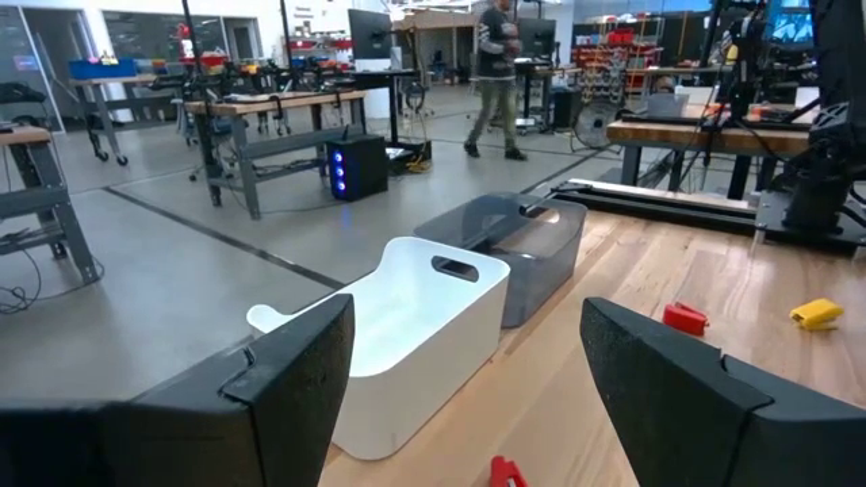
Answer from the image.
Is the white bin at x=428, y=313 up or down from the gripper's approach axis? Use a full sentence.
To aim directly at the white bin at x=428, y=313, the end effector must shift, in its own frame, down.
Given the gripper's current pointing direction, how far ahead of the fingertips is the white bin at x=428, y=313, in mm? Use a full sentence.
The fingertips would draw level with the white bin at x=428, y=313 after a forward move of 307 millimeters.
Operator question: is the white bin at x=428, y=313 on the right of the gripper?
No.
